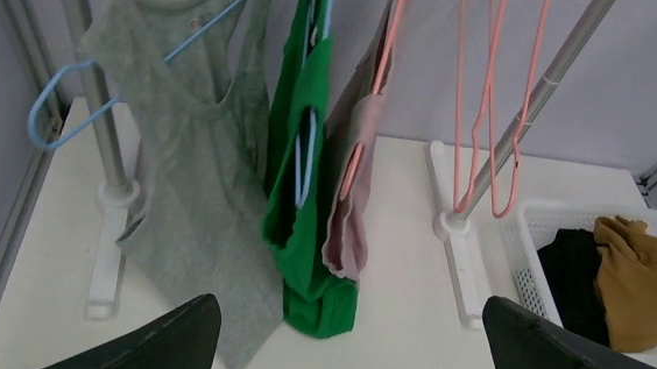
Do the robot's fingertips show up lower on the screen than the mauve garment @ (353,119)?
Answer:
yep
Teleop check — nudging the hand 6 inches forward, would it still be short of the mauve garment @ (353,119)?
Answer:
yep
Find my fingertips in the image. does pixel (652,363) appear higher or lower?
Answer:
lower
